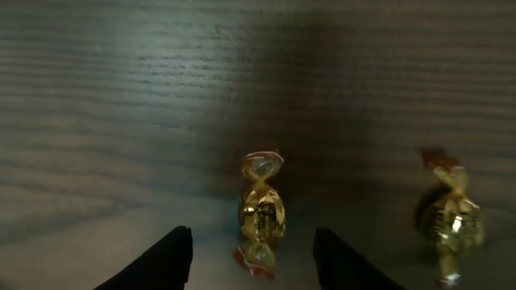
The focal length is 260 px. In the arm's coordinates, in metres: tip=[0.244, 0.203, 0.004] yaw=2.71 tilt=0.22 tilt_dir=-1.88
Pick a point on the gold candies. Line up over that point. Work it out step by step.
Gold candies: at (261, 213)
Going straight down, the gripper lands at: (257, 228)
Gap right in the image ≈ 0.002 m
Gap up in the image ≈ 0.008 m
Image right, in the arm's axes = (cos(yaw), sin(yaw)) = (cos(2.71), sin(2.71)) = (-0.908, 0.418)
Image up, in the arm's axes = (-sin(yaw), cos(yaw)) = (-0.418, -0.908)
Move = gap right × image right + gap up × image up = 0.002 × (-0.908, 0.418) + 0.008 × (-0.418, -0.908) = (-0.005, -0.006) m
Goal = tip + move = (0.244, 0.203) + (-0.005, -0.006) = (0.239, 0.197) m
Length of the move = √((-0.005)² + (-0.006)²) = 0.008 m
Lined up already (within 0.02 m)? 0.008 < 0.02, so yes
